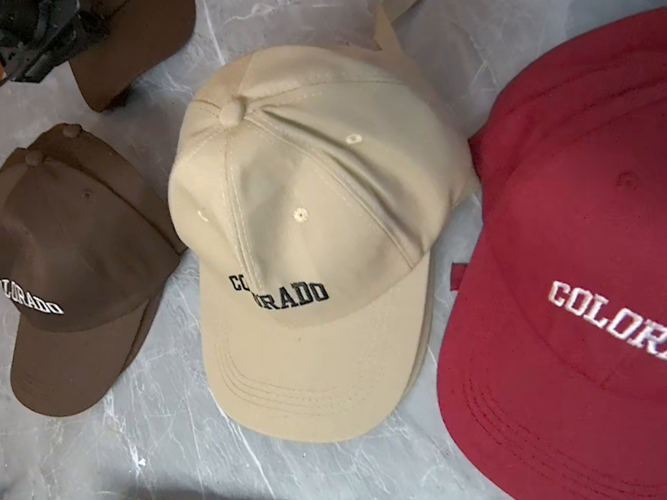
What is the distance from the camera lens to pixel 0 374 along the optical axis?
0.477m

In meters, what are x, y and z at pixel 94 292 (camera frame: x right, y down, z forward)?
(-0.201, 0.033, 0.379)

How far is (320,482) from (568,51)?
0.988ft

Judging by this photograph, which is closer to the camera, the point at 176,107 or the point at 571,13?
the point at 571,13

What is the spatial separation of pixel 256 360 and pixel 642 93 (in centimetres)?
26.3

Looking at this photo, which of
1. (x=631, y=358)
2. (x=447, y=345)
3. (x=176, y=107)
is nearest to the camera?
(x=631, y=358)

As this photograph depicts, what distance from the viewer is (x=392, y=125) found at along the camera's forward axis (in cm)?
29.2

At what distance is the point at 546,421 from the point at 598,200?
0.115 metres

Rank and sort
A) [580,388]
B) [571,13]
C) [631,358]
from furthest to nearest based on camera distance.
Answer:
[571,13], [580,388], [631,358]

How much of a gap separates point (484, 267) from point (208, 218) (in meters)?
0.175

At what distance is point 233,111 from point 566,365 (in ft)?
0.723

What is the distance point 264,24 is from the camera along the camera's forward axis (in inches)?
18.17

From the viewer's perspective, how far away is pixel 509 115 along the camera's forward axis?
31.5 centimetres

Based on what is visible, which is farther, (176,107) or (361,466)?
(176,107)

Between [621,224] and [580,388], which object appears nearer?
[621,224]

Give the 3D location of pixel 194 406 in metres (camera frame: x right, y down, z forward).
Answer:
(-0.122, 0.125, 0.401)

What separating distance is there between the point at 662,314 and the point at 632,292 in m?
0.014

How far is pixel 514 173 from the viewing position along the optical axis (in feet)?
0.935

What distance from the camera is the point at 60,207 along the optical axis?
34.8 cm

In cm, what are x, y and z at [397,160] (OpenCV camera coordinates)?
(3.3, -4.8, 29.9)

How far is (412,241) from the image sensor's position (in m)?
0.327

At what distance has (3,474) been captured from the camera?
1.472ft

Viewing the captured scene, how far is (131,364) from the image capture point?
42.9 cm
